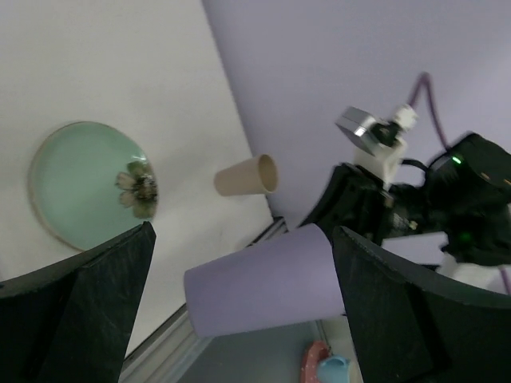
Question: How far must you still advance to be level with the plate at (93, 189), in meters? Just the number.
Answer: 0.22

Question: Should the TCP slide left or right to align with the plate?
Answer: left

